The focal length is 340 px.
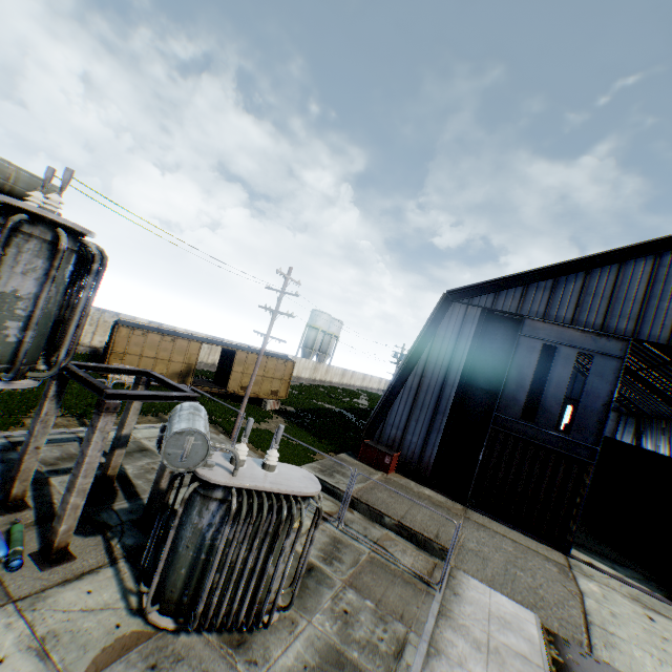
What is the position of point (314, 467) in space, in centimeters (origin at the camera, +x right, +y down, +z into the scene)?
(-101, 621, 1583)

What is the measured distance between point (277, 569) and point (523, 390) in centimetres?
1553

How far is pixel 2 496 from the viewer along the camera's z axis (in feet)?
27.2

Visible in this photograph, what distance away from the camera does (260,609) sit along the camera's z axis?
6.52 m

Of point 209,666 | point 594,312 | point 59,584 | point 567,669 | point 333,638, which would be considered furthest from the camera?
point 594,312

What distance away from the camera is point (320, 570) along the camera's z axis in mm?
9477

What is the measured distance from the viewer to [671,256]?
16.0 meters

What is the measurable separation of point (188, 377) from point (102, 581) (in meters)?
17.3

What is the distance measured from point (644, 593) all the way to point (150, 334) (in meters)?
28.1

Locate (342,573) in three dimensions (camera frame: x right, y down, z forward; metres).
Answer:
(0.20, 6.83, 9.66)

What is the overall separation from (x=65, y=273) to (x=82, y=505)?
4.94 meters

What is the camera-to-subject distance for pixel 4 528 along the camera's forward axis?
7.38 metres

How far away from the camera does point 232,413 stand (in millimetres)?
22547

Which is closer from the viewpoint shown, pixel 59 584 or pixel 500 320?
pixel 59 584

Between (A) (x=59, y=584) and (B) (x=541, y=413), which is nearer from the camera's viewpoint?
(A) (x=59, y=584)

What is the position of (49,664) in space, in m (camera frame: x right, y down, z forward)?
(-4.42, 5.07, 5.20)

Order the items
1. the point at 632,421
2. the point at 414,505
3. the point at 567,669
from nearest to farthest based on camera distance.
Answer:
1. the point at 567,669
2. the point at 414,505
3. the point at 632,421

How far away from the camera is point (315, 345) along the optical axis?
2539 inches

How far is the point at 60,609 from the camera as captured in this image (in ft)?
19.9

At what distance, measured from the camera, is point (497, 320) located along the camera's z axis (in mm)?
19234

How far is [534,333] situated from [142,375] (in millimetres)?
18074

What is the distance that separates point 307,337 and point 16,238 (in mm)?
59554

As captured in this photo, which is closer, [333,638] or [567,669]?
[333,638]
